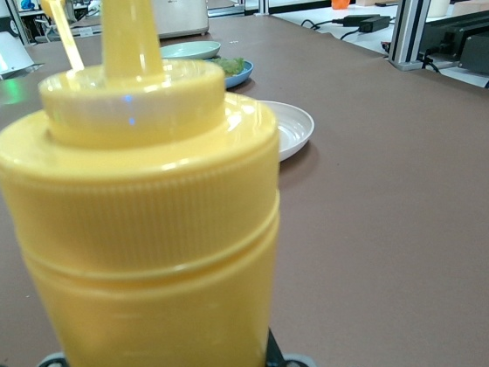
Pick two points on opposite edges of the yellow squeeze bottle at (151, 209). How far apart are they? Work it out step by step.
Real size ≈ 5.3 cm
Endpoints: (10, 209), (278, 209)
Apparent size = 278 − 10 = 268 px
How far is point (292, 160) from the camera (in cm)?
39.5
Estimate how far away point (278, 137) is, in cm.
6.8
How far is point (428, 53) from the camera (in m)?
0.692
